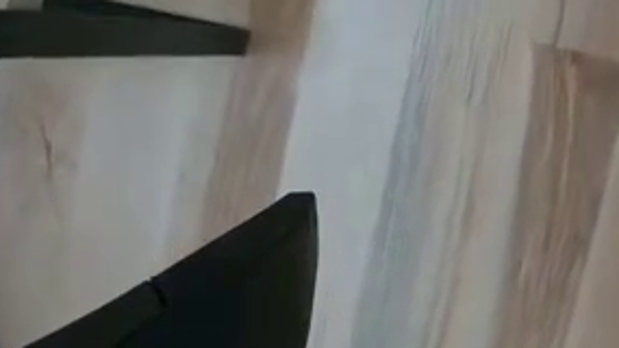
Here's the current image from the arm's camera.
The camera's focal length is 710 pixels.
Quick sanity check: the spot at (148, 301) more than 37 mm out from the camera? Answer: Yep.
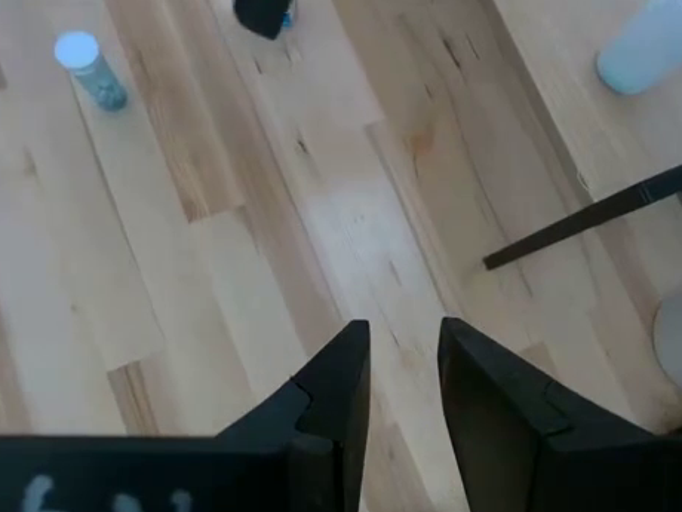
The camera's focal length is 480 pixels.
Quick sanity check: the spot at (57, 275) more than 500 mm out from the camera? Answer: Nope.
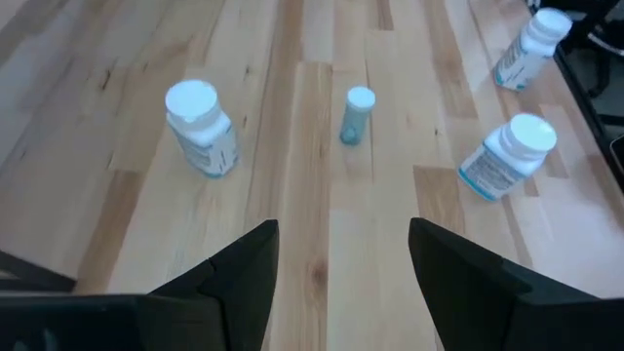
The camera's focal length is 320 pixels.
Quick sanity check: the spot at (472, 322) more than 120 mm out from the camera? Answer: Nope.
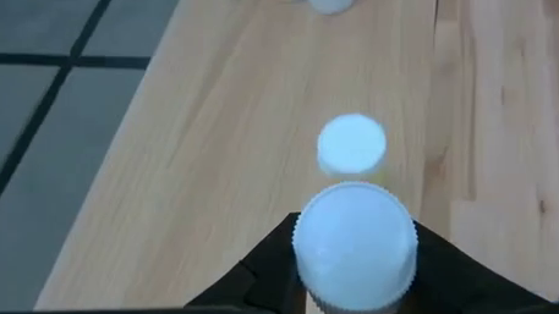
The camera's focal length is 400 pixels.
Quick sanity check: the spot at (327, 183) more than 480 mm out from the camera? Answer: Nope.
